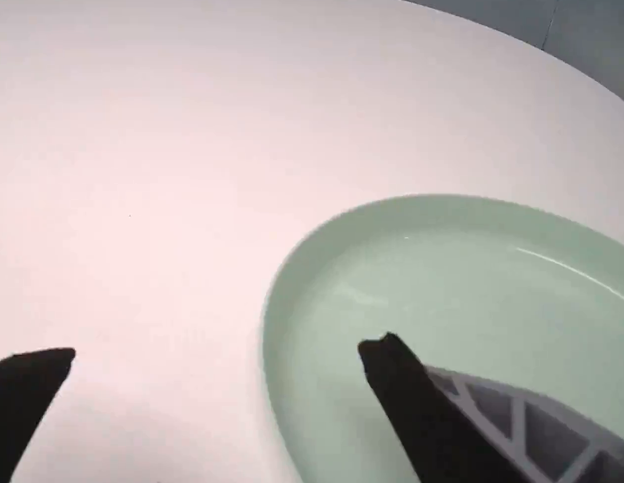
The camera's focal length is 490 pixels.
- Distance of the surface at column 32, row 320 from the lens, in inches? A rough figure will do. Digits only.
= 6
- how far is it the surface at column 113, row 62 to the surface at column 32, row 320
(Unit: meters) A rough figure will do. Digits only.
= 0.29
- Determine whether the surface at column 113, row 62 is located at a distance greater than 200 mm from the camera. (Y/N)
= Y
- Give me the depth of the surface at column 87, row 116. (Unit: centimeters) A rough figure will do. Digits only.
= 29
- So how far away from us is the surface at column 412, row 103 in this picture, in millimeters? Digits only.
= 372
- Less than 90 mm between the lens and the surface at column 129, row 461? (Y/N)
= N
